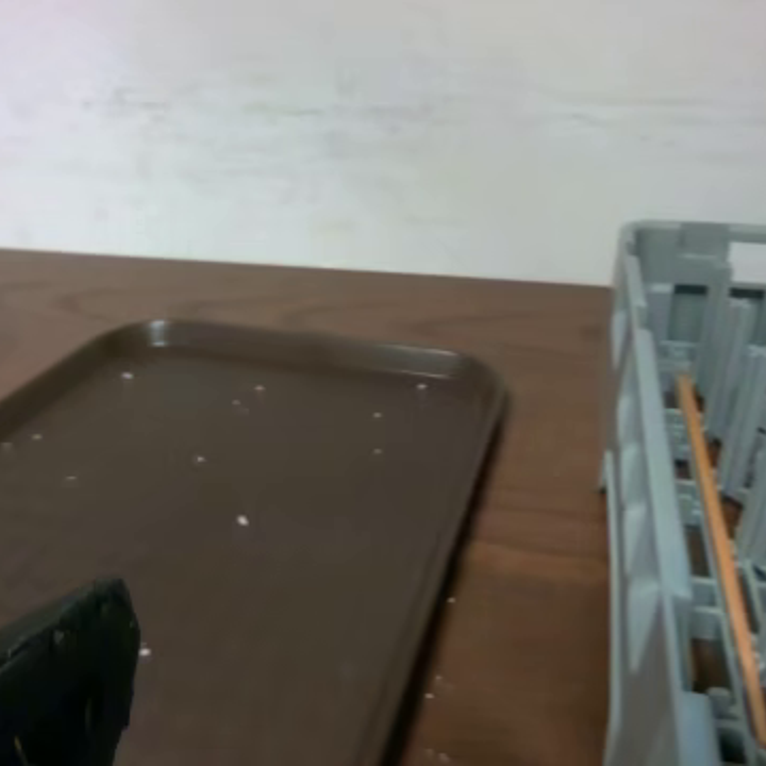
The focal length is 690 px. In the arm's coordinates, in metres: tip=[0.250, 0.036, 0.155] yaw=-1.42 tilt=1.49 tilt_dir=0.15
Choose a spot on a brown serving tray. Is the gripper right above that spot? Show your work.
Brown serving tray: at (230, 464)
Where the gripper would land: below the image
Offset right in the image ≈ -0.137 m
Offset up in the image ≈ 0.250 m
Image right, in the arm's axes = (cos(yaw), sin(yaw)) = (cos(-1.42), sin(-1.42)) = (0.150, -0.989)
Image up, in the arm's axes = (-sin(yaw), cos(yaw)) = (0.989, 0.150)
Move = offset right × image right + offset up × image up = -0.137 × (0.150, -0.989) + 0.250 × (0.989, 0.150) = (0.227, 0.173) m
Goal = tip + move = (0.250, 0.036) + (0.227, 0.173) = (0.477, 0.209) m
Length of the move = √(0.227² + 0.173²) = 0.285 m
Lined up (within 0.02 m)? 0.285 ≥ 0.02, so no
